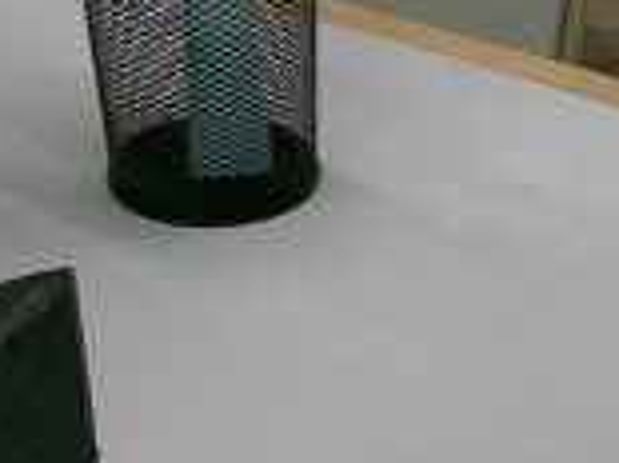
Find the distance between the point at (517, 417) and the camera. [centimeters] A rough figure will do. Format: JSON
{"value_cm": 24}

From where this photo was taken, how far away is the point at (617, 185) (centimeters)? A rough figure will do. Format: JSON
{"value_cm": 36}

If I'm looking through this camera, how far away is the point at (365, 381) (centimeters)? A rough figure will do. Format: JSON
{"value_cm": 25}

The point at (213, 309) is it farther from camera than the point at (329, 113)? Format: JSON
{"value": false}

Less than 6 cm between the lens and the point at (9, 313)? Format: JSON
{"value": false}

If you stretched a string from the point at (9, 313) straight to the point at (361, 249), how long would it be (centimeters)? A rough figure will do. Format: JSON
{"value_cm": 24}

